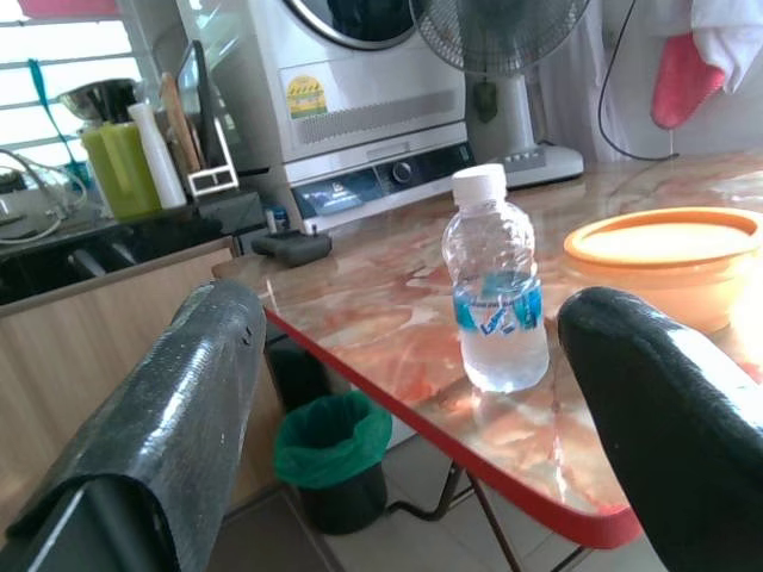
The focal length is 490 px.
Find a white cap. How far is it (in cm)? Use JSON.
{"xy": [481, 184], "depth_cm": 28.1}
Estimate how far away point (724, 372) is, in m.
0.066
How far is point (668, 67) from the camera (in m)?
0.897
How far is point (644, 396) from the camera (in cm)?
7.4
